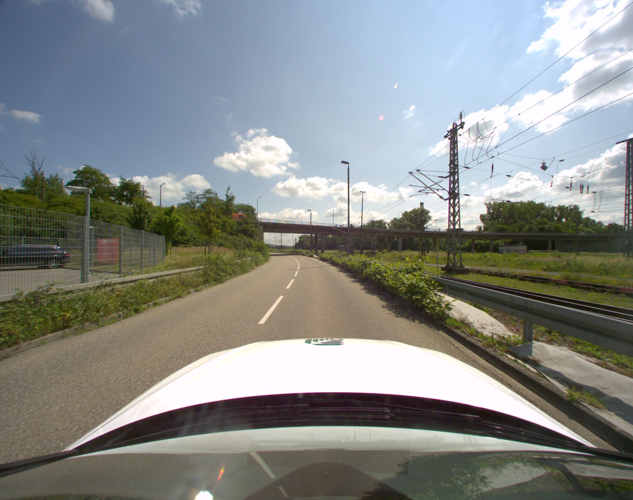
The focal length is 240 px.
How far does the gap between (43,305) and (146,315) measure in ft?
5.62

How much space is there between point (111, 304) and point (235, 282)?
6.02 m

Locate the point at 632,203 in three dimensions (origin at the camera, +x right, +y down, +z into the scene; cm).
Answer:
(3441, -486, 2619)

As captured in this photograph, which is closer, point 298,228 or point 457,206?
point 457,206

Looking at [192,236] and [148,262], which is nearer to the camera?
[148,262]

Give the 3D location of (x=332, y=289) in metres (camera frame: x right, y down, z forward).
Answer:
(0.41, 1.51, 8.79)

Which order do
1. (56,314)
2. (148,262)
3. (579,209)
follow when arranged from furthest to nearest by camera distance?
(579,209) > (148,262) > (56,314)

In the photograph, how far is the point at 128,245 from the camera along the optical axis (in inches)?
375

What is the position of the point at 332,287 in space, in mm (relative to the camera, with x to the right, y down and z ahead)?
(438, 1522, 9278)

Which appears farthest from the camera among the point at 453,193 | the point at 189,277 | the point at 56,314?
the point at 453,193

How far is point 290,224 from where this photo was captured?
6108cm

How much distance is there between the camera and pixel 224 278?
480 inches

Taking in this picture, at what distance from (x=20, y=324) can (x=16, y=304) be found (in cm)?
49

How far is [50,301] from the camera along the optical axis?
456 cm

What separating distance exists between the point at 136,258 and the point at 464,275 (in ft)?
60.3

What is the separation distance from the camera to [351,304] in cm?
646

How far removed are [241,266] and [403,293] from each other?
13116mm

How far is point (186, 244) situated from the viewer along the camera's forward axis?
3510cm

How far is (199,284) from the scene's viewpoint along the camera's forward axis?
9684 millimetres

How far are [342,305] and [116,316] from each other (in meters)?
5.34

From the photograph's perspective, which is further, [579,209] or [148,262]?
[579,209]

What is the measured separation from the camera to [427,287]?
5717 mm

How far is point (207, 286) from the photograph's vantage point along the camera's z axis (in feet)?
32.7
